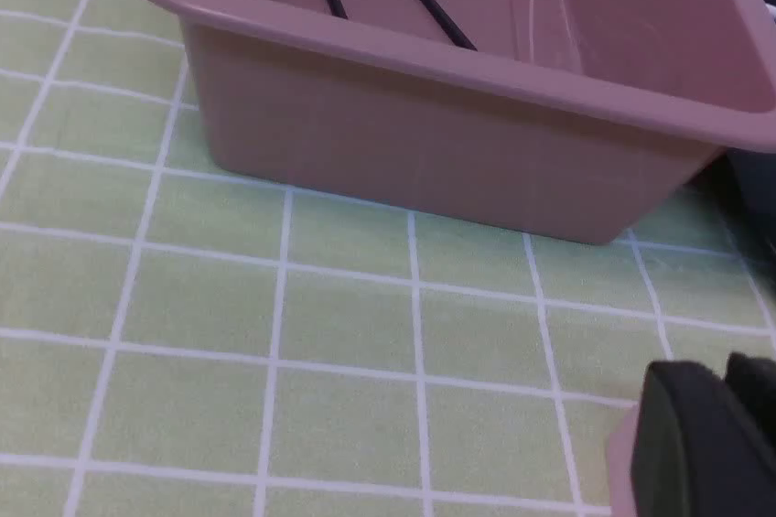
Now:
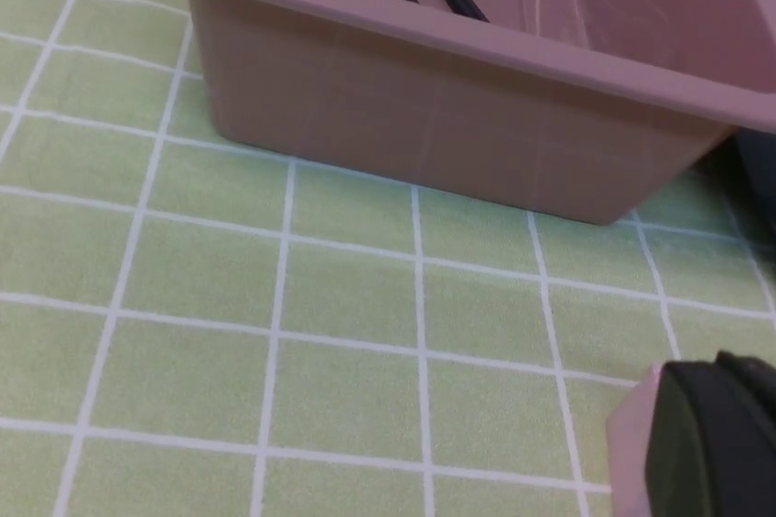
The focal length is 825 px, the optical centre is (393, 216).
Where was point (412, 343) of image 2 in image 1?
[410, 369]
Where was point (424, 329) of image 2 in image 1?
[422, 355]
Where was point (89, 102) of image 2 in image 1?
[87, 136]
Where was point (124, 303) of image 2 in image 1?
[124, 336]
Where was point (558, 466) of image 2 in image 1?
[558, 489]
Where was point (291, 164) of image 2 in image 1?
[288, 192]
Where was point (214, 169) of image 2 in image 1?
[211, 200]
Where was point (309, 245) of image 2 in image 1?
[307, 273]
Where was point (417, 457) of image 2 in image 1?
[416, 483]
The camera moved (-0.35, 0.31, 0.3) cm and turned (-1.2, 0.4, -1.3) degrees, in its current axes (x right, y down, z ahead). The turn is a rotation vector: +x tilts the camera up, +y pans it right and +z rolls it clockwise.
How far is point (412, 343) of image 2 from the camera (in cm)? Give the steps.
Same point in image 1: (410, 369)
Lens distortion: small
With the camera's turn undone = (410, 369) rotated by (1.2, -0.4, 1.3) degrees = (401, 351)
Shift in x = 401 − 412 = -11 px
Pixels from centre = 401 − 393 = 8 px
Depth = (focal length × move right − pixels from centre × move ahead) ÷ shift = (825 × (-0.35) − 8 × 0.3) ÷ (-11) = (-288.75 − 2.4) ÷ (-11) = -291.15 ÷ (-11) = 26.5 cm
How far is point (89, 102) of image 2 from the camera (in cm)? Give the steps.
Same point in image 1: (87, 136)
Lens distortion: small
With the camera's turn undone = (87, 136) rotated by (1.2, -0.4, 1.3) degrees = (82, 111)
Shift in y = 111 − 102 = 9 px, too small to triangulate
Estimated depth ≈ 30.8 cm
